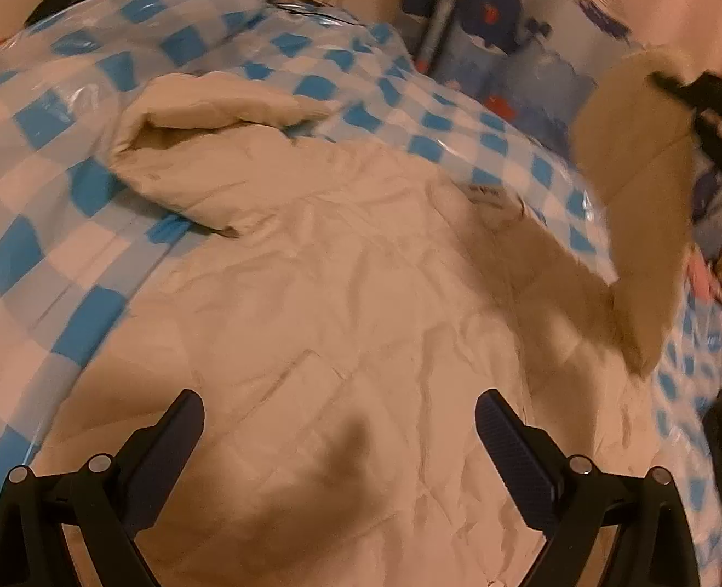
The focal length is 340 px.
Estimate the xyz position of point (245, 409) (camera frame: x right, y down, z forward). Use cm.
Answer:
(-5.8, 5.9, 15.6)

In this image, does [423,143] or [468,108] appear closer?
[423,143]

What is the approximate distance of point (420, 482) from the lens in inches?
6.59

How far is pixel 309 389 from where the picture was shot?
17.7 centimetres

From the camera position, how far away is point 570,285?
368 mm

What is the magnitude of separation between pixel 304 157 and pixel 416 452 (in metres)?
0.300

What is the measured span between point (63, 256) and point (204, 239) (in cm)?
11.8

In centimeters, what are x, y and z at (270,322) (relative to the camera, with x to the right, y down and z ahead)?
(-5.2, 1.6, 19.0)

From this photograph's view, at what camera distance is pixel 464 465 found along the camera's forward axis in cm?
18.4

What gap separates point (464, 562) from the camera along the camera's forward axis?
0.459 ft

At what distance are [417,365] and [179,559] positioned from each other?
18.0cm

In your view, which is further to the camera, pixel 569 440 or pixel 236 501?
pixel 569 440

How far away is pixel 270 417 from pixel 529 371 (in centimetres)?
21.8

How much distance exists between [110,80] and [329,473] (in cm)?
41.3

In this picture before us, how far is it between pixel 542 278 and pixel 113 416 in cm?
42.0

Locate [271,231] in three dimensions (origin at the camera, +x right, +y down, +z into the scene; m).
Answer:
(-0.069, -0.048, 0.252)

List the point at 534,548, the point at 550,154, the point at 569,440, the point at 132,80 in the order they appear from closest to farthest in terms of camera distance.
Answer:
the point at 534,548 < the point at 569,440 < the point at 132,80 < the point at 550,154

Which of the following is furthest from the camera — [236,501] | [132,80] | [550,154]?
[550,154]

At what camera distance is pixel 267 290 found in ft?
0.665

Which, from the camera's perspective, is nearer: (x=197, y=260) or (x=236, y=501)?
(x=236, y=501)

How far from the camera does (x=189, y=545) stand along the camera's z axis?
106 millimetres

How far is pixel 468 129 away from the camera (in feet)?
1.802

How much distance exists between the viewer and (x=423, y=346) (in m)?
0.227
